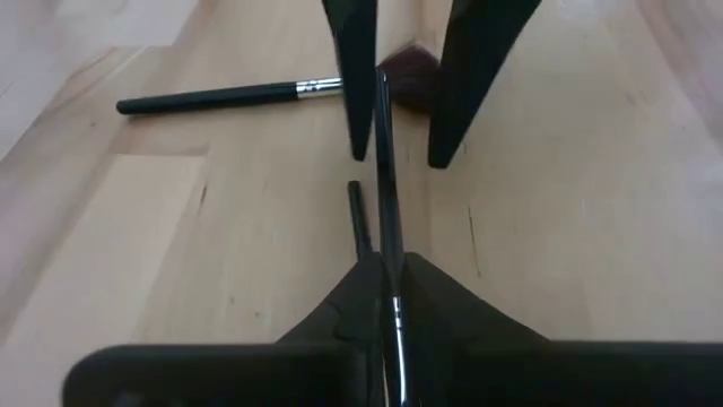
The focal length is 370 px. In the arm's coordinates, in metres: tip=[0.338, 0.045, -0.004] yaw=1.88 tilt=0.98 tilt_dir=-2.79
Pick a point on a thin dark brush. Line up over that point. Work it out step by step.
Thin dark brush: pixel (388, 204)
Spot straight below the gripper: (393, 281)
Offset right in the picture ≈ -0.001 m
Offset up in the picture ≈ 0.028 m
Picture right, in the arm's axes = (cos(yaw), sin(yaw)) = (cos(1.88), sin(1.88)) = (-0.304, 0.953)
Picture up, in the arm's axes = (-sin(yaw), cos(yaw)) = (-0.953, -0.304)
Move = offset right × picture right + offset up × picture up = -0.001 × (-0.304, 0.953) + 0.028 × (-0.953, -0.304) = (-0.026, -0.009) m
Target = tip + move = (0.338, 0.045) + (-0.026, -0.009) = (0.312, 0.036) m
Distance to move = √((-0.026)² + (-0.009)²) = 0.028 m
Already lined up (within 0.02 m)? 0.028 ≥ 0.02, so no
